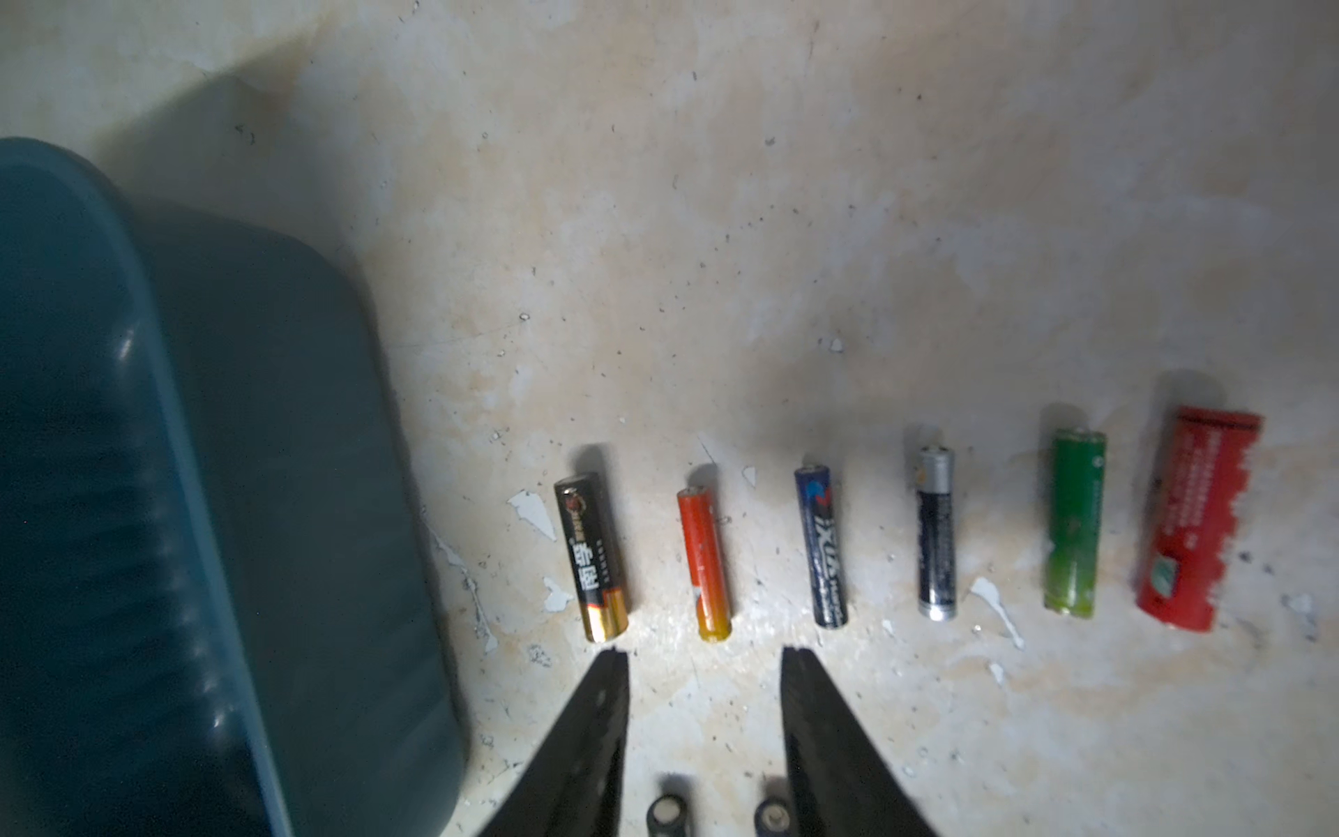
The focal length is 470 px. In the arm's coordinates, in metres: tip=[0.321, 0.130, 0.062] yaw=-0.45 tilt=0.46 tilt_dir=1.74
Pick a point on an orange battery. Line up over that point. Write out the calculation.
Orange battery: pixel (694, 498)
Where the gripper would land: (748, 571)
Offset right in the picture: about -0.014 m
Offset up in the picture: about 0.023 m
Picture right, in the arm's axes = (cos(yaw), sin(yaw)) = (cos(-0.45), sin(-0.45)) = (0.900, -0.435)
Picture up, in the arm's axes = (-sin(yaw), cos(yaw)) = (0.435, 0.900)
Move = offset right * picture right + offset up * picture up = -0.014 * (0.900, -0.435) + 0.023 * (0.435, 0.900) = (-0.003, 0.027) m
New position = tip + move = (0.321, 0.130) + (-0.003, 0.027) = (0.318, 0.157) m
Distance to move = sqrt((-0.003)^2 + 0.027^2) = 0.027 m
Already lined up (within 0.02 m)? 0.027 >= 0.02, so no
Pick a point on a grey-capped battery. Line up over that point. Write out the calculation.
Grey-capped battery: pixel (936, 457)
Where the gripper would land: (748, 571)
Offset right in the picture: about 0.049 m
Offset up in the picture: about 0.037 m
Picture right, in the arm's axes = (cos(yaw), sin(yaw)) = (cos(-0.45), sin(-0.45)) = (0.900, -0.435)
Picture up, in the arm's axes = (-sin(yaw), cos(yaw)) = (0.435, 0.900)
Move = offset right * picture right + offset up * picture up = 0.049 * (0.900, -0.435) + 0.037 * (0.435, 0.900) = (0.060, 0.012) m
New position = tip + move = (0.321, 0.130) + (0.060, 0.012) = (0.381, 0.142) m
Distance to move = sqrt(0.060^2 + 0.012^2) = 0.061 m
Already lined up (within 0.02 m)? 0.061 >= 0.02, so no
